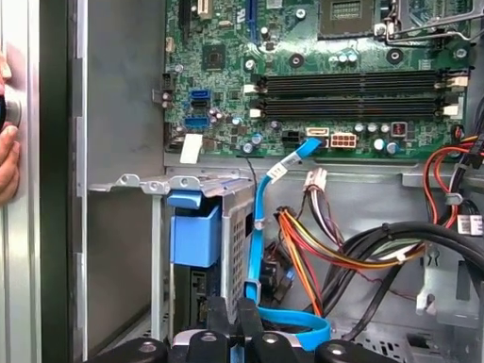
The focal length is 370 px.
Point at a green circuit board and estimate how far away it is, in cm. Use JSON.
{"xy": [321, 8], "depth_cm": 30.5}
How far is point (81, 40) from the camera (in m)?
0.205
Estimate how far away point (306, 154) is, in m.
0.269
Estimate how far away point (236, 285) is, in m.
0.230
